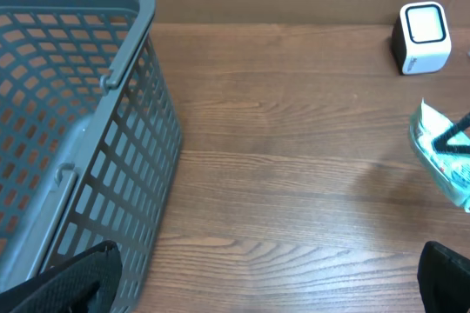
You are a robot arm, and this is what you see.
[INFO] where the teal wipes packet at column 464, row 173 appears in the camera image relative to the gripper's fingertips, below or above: above
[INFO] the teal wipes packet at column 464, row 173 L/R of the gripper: right
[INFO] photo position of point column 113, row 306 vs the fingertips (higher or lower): lower
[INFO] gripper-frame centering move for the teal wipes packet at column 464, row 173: 22.4 cm right, 8.3 cm down
